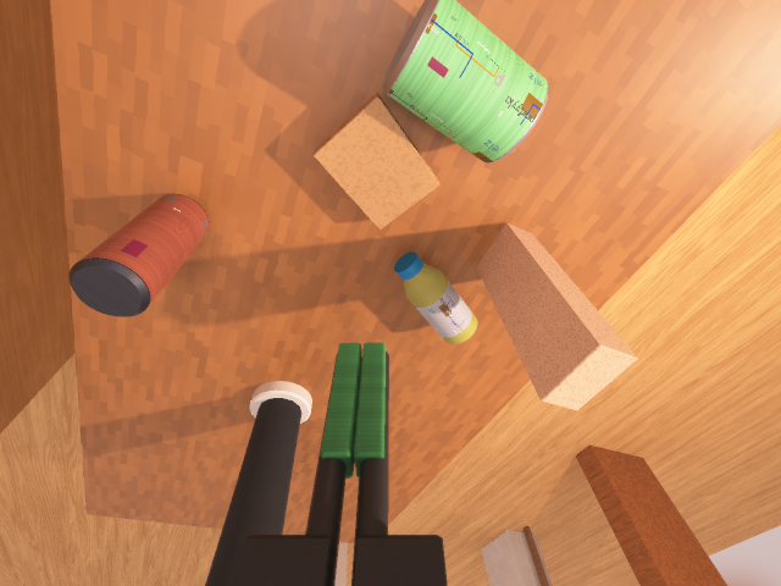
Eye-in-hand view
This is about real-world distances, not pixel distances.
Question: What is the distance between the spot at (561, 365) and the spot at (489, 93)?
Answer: 20.2 centimetres

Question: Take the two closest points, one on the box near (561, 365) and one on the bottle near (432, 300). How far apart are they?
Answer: 3.2 centimetres

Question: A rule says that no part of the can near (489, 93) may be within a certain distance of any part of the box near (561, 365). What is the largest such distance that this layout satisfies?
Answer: 8.9 centimetres

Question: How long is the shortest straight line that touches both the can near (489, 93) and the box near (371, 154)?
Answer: 0.7 centimetres

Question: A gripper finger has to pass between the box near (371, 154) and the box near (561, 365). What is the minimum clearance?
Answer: 9.8 centimetres

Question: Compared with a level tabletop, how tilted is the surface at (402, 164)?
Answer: 0°

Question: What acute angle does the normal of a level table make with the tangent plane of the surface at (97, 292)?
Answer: 90°

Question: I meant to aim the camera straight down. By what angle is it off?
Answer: 36°

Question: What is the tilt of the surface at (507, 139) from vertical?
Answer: 70°

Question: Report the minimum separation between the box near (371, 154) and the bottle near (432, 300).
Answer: 4.8 centimetres

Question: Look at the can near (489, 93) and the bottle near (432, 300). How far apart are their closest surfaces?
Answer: 11.4 centimetres

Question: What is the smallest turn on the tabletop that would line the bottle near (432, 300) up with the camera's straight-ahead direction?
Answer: 31°

